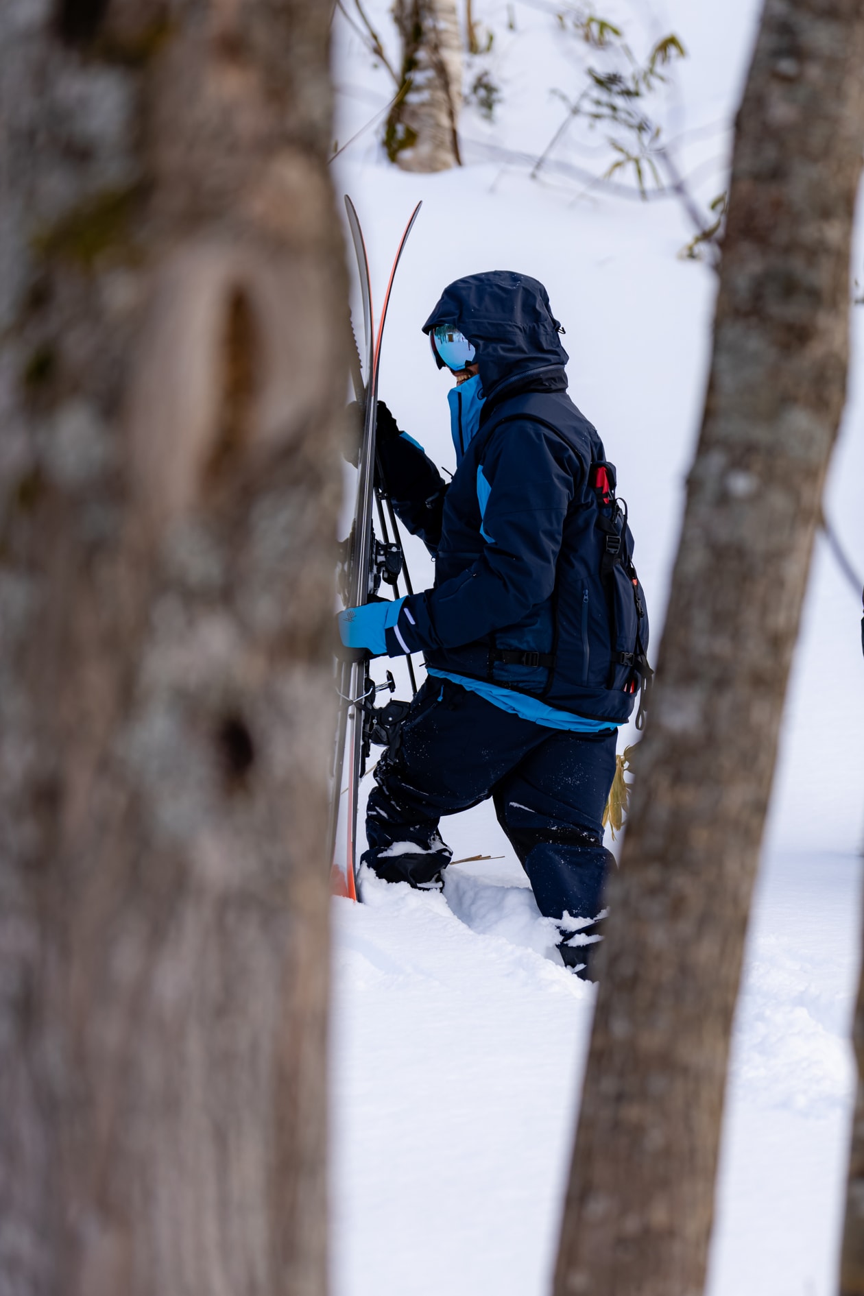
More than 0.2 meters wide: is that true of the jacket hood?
yes
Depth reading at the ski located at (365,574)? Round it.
Roughly 4.3 meters.
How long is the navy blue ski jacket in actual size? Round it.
My estimate is 1.0 meters.
